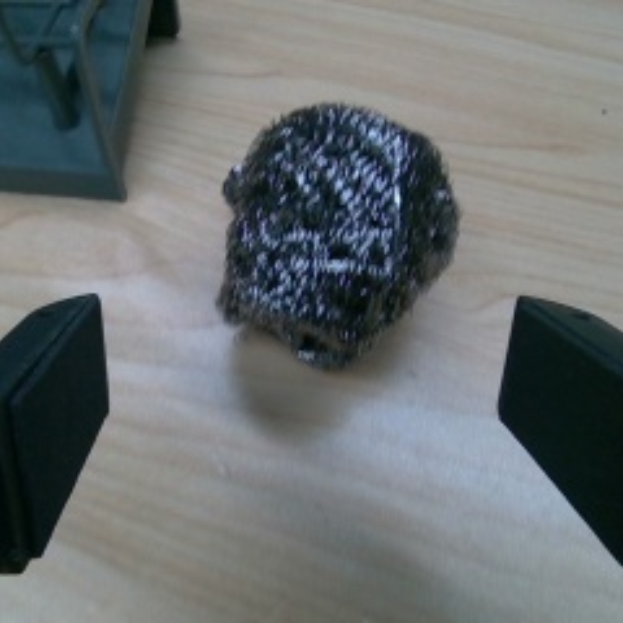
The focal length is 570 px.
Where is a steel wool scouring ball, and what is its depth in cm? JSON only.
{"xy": [341, 237], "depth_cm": 12.3}
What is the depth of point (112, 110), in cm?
18.0
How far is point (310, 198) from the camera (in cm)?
12.6
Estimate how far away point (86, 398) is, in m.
0.09
